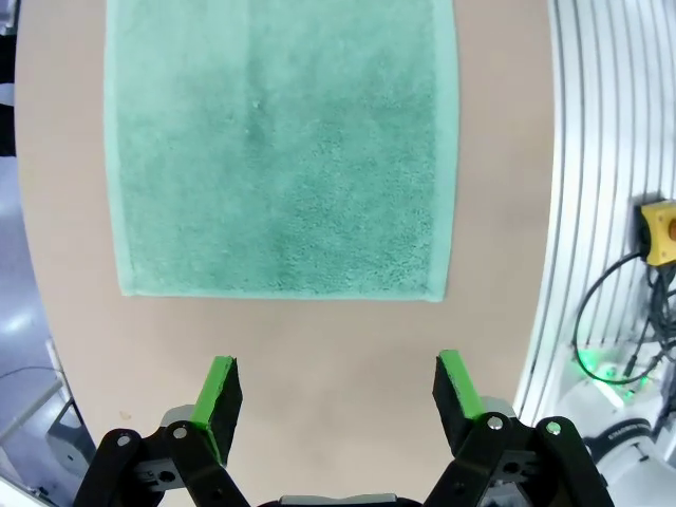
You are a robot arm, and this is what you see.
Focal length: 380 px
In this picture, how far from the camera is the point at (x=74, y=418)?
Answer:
1.367 m
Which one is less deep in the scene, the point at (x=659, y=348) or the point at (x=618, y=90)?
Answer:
the point at (x=618, y=90)
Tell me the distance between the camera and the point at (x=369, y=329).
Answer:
0.362 m
